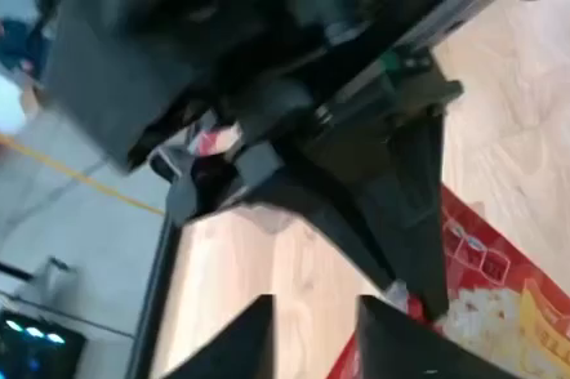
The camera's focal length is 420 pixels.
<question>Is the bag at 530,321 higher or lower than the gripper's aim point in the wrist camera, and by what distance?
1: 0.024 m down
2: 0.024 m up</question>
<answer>1</answer>
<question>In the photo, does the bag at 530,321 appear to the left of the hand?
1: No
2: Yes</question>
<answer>1</answer>
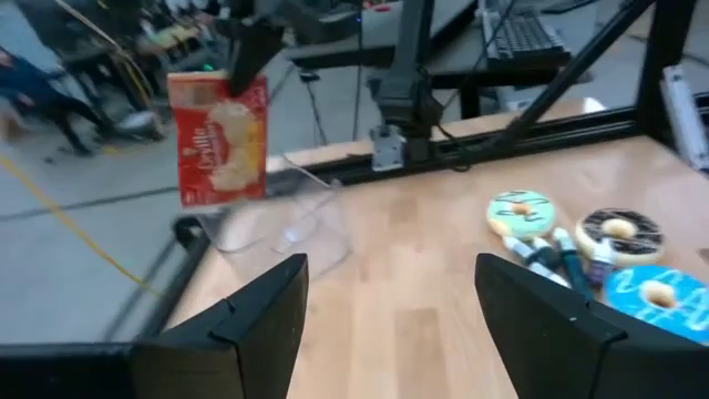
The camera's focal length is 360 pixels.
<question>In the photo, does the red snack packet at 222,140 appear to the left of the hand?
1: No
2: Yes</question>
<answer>2</answer>
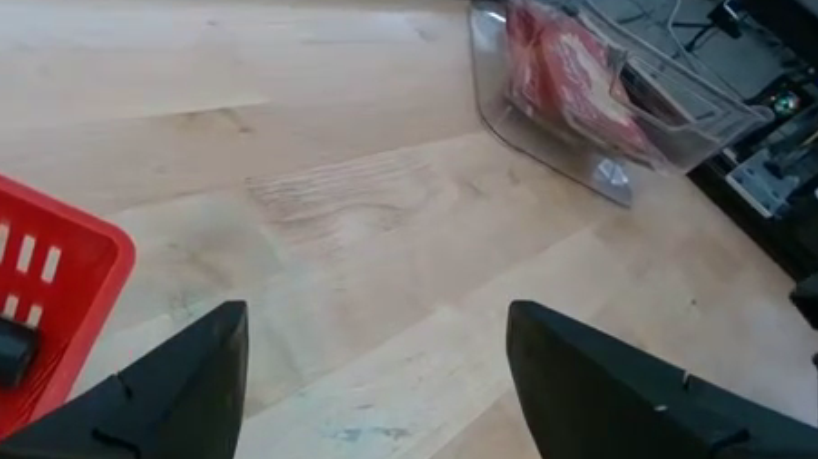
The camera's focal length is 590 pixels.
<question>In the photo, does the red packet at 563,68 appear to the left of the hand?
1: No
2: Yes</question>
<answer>1</answer>
